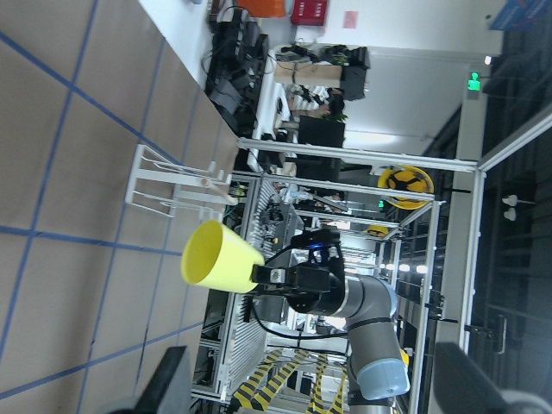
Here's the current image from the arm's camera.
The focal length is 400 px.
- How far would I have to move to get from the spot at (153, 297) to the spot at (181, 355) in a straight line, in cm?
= 98
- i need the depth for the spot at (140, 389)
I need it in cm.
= 104
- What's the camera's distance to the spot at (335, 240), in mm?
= 603
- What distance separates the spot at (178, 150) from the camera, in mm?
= 1073
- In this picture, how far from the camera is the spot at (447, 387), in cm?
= 13
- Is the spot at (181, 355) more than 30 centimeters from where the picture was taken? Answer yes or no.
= No
